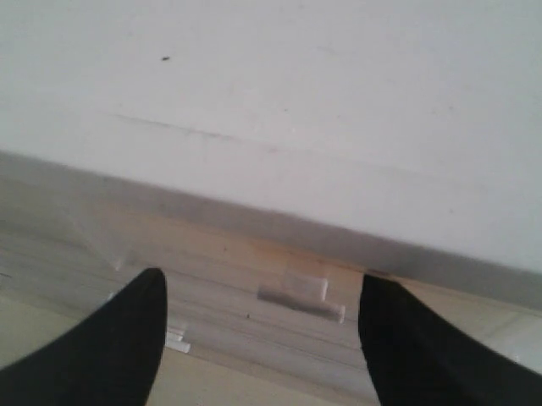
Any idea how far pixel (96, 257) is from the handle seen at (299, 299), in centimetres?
9.8 centimetres

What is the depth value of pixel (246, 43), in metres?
0.136 metres

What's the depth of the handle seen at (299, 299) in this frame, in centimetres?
14.1 centimetres

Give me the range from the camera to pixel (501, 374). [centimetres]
6.9 centimetres

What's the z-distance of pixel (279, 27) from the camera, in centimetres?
14.0 centimetres

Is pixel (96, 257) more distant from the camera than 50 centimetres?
nope

